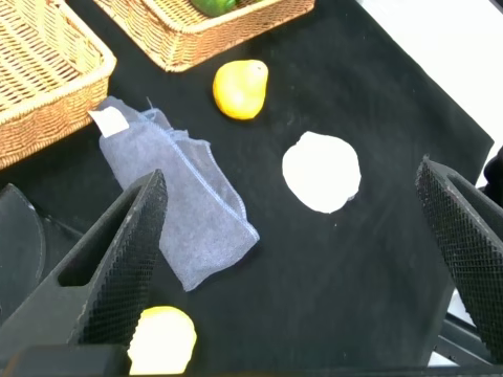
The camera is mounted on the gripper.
In the camera image, is it false that the white tag @ (108, 118) isn't on the yellow lemon-like fruit @ (241, 78)'s left?
Yes
Which side of the white tag @ (108, 118), right or left, should a spoon go if it must sit between the white tag @ (108, 118) and the yellow lemon-like fruit @ (241, 78) in the picture?
Right
